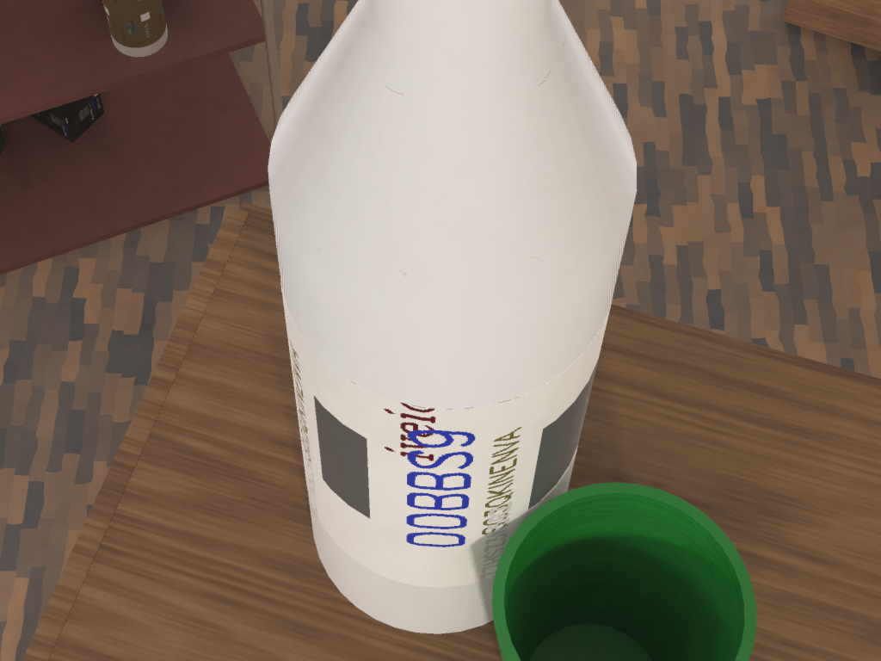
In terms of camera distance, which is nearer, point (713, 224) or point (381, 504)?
point (381, 504)

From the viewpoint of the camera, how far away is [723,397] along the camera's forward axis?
1.656 ft

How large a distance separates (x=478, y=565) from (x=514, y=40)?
19.0cm

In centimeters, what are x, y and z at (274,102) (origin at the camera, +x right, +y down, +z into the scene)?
(-18.8, -25.8, 176.4)

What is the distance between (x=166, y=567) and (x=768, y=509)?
0.613 feet

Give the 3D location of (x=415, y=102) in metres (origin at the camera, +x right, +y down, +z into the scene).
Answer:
(-0.004, -0.040, 0.274)

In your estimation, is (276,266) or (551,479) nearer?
(551,479)

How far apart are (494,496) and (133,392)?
1425mm

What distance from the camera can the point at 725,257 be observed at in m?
1.86

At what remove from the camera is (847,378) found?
509 mm

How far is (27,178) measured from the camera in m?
1.89

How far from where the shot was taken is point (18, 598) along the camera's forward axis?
5.366 feet

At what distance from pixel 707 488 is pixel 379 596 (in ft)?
0.37

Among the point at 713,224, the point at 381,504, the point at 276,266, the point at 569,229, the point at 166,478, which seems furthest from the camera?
the point at 713,224

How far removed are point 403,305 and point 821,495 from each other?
0.23m

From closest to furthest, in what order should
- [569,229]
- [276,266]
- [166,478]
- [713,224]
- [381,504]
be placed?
[569,229] < [381,504] < [166,478] < [276,266] < [713,224]

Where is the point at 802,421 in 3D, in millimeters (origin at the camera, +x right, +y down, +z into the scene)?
(117, 29, 501)

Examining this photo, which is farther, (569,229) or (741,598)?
(741,598)

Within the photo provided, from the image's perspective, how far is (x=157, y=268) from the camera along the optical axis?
183.8 centimetres

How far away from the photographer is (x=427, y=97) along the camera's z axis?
272mm

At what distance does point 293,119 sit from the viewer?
308mm

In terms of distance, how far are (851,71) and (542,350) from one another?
179.5cm

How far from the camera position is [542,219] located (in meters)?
0.29
